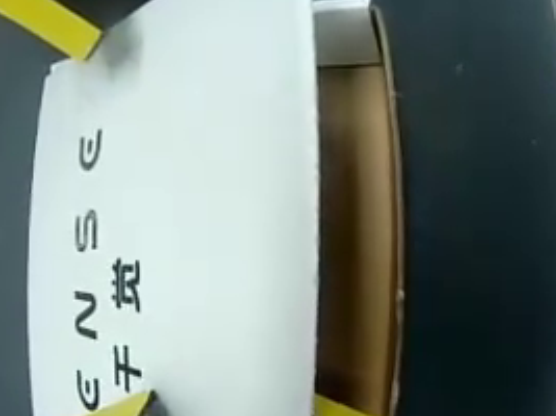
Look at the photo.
[request] How far away from the viewer does the point at (x=294, y=107) sit (cm)? Reply in plain English.
[reply] I'd estimate 9.5 cm.
[request] How far away from the viewer does the white box at (x=188, y=188) sit (cm)? Reply in plain English.
[reply] I'd estimate 11.3 cm.
[request] How far away from the viewer does the point at (x=90, y=190) sit (cm)? Reply in plain English.
[reply] I'd estimate 14.4 cm.
[request] How far away from the viewer does the point at (x=384, y=186) sit (cm)? Reply in plain English.
[reply] I'd estimate 15.9 cm.
[request] How far away from the viewer does the point at (x=330, y=283) sit (cm)? Reply in plain English.
[reply] I'd estimate 16.1 cm.
[request] How far away from the viewer does the point at (x=457, y=69) sit (cm)? Reply in plain English.
[reply] I'd estimate 16.2 cm.
[request] Depth estimate for the point at (x=184, y=109), please. Measure in cm. Reply in plain English.
[reply] Close to 11.7 cm.
